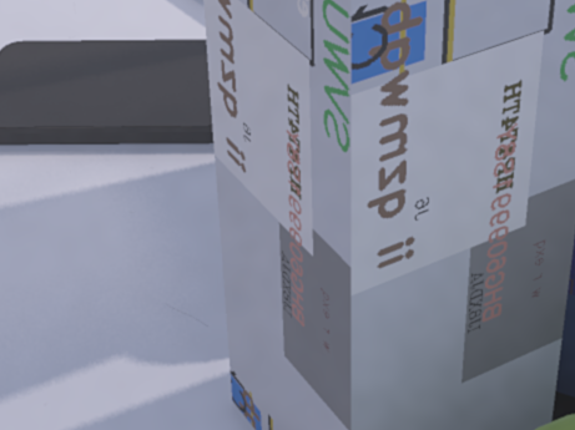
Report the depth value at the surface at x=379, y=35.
~11.4 in.
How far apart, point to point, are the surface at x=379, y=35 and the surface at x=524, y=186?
~2.8 in.
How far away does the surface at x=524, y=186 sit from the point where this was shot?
~13.4 in.
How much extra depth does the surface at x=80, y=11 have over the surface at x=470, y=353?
~10.8 in.
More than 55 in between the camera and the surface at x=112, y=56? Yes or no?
No.
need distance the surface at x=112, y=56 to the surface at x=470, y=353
~10.9 in.
